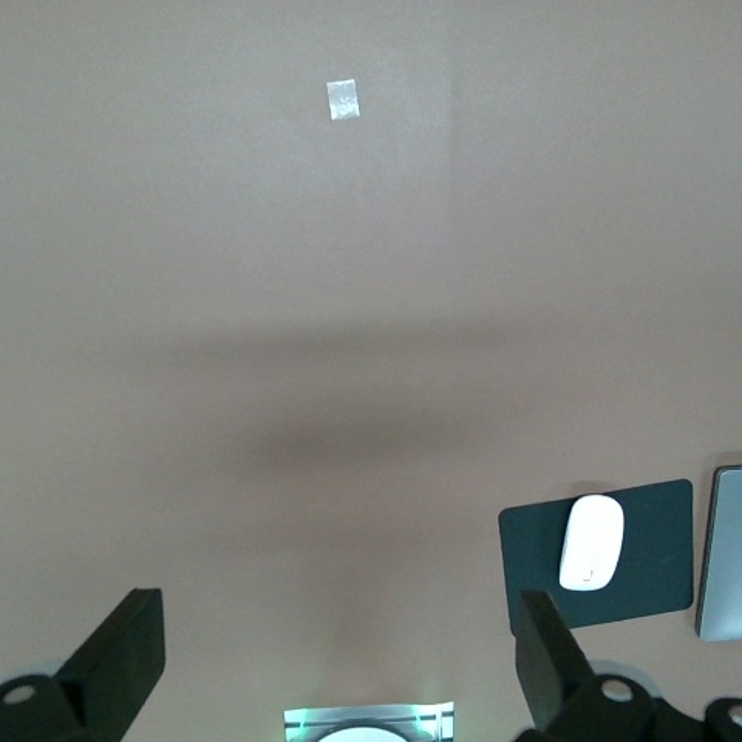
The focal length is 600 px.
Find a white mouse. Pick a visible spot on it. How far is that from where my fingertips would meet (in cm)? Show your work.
Where the fingertips would meet: at (341, 604), depth ≈ 16.4 cm
White mouse: at (595, 529), depth ≈ 61.5 cm
Ahead = object depth - fingertip depth = 61.5 - 16.4 = 45.1 cm
Right of the fingertips ≈ 23.4 cm
Down from the fingertips ≈ 9.4 cm
Total distance = √(ahead² + right² + down²) = √(45.1² + 23.4² + 9.4²) = 51.7 cm
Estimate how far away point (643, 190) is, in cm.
53.9
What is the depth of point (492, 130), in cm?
51.9
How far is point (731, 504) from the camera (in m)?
0.625
